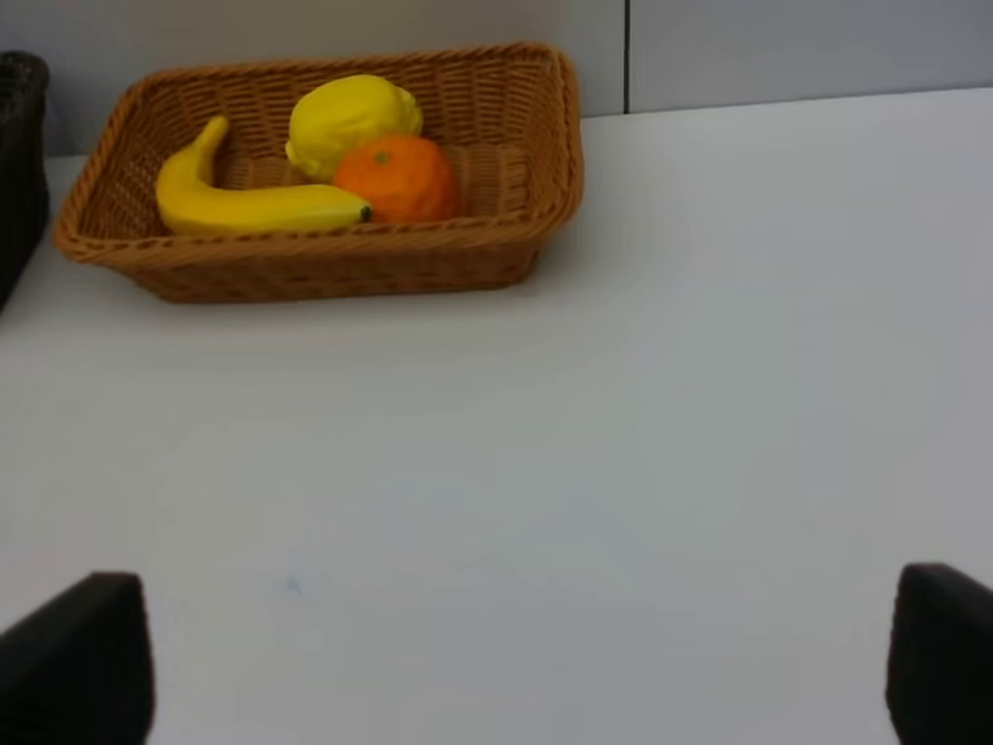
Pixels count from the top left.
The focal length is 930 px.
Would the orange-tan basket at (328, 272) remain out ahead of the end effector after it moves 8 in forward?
yes

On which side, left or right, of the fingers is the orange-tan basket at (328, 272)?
Pretty sure it's left.

